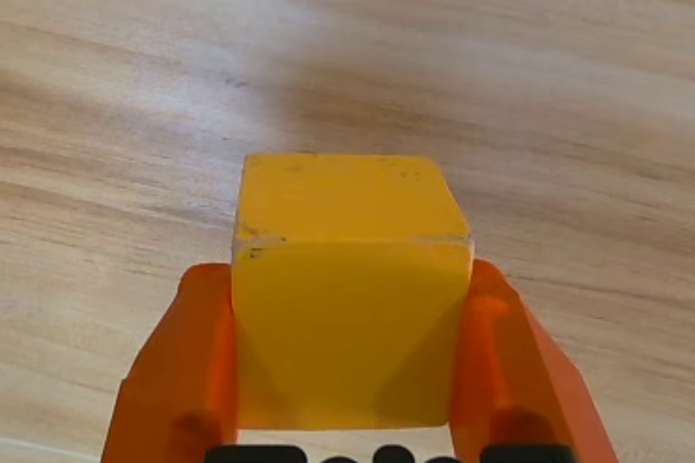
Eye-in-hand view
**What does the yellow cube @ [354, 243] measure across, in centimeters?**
Just about 3.9 cm.

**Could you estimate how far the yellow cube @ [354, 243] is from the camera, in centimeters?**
It's roughly 11.9 cm from the lens.

